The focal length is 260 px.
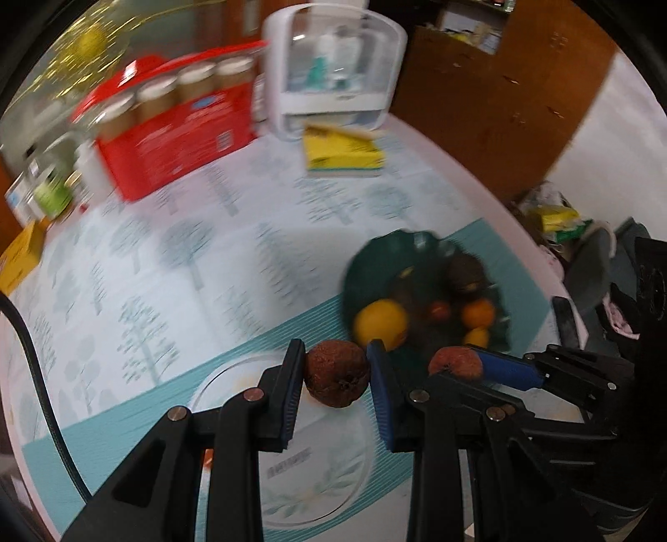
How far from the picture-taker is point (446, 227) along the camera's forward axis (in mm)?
392

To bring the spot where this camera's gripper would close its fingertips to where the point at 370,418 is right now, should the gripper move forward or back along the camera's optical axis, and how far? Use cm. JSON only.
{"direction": "forward", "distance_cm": 11.0}

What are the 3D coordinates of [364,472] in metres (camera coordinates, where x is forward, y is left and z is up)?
(0.210, -0.033, -0.195)

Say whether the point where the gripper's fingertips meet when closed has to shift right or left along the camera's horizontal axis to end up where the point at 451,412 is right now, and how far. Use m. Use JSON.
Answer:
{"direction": "right", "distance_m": 0.037}

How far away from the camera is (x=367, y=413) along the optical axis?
242 mm

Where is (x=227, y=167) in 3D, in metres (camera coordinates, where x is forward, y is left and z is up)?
(0.395, 0.186, 0.205)

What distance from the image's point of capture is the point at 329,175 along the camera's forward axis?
0.404 metres

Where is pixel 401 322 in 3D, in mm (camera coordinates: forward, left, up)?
(245, -69, -40)

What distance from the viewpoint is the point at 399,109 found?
1.771 meters

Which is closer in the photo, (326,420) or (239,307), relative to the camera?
(326,420)

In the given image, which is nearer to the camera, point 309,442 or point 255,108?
point 309,442

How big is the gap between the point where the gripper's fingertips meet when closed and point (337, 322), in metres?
0.159

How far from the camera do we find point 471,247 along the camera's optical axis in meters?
0.378

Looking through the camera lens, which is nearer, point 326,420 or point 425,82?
point 326,420

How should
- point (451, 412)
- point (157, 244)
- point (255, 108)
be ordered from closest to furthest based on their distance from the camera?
1. point (451, 412)
2. point (157, 244)
3. point (255, 108)

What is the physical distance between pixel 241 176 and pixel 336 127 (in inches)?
6.89

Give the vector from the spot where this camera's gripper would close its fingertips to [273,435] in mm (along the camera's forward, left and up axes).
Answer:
(-65, 17, -11)

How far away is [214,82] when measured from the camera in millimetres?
275

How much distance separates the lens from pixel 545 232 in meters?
1.024

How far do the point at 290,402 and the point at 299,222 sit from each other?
29.9cm

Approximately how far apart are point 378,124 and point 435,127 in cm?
154.2

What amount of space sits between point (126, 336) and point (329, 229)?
309 mm

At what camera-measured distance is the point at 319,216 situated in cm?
36.2

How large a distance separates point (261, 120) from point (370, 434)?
62.1 centimetres

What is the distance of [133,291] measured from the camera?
26.5 cm

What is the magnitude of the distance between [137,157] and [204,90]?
5.67 inches

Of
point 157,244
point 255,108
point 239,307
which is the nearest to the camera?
point 239,307
